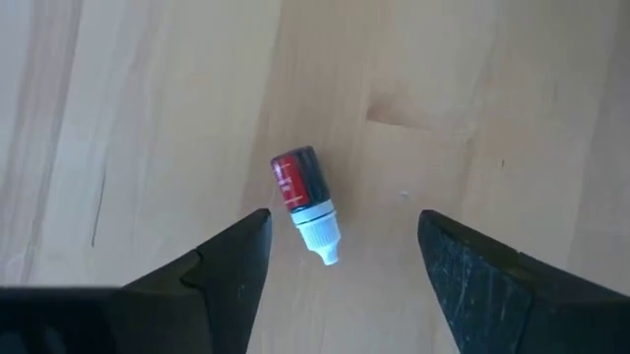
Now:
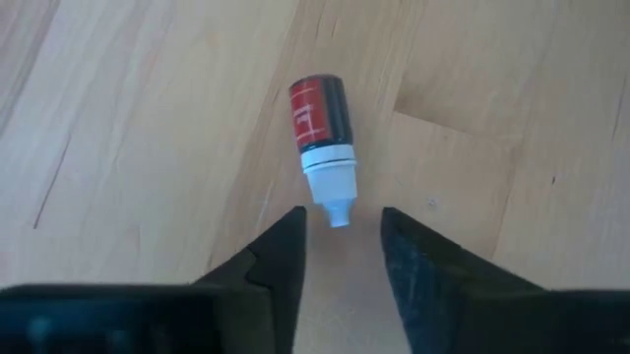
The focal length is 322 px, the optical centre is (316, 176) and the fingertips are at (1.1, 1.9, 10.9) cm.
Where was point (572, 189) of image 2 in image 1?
[518, 169]
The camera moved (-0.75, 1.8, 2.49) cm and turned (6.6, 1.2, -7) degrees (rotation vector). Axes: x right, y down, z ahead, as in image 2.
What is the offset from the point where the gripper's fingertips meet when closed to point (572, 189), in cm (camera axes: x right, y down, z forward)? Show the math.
Match in image 1: (518, 169)
Lens distortion: small
With the camera's turn undone = (518, 169) rotated by (-6.6, -1.2, 7) degrees = (507, 230)
Shift in x = 507 - 572 = -65 px
Pixels from centre = 507 - 316 = 191 px
Depth = (focal length * move right - pixels from centre * move ahead) / shift = (322 * (-0.75) - 191 * 2.49) / (-65) = (-241.5 - 475.59) / (-65) = -717.09 / (-65) = 11.0 cm
Right of the camera: about 8.9 cm
Down from the camera: about 0.4 cm
From the fingertips = (right, down, depth) - fingertips = (8.9, 0.4, 11.0) - (1.1, 1.9, 10.9) = (7.8, -1.5, 0.1) cm
Would the fingertips close on that exact spot? no
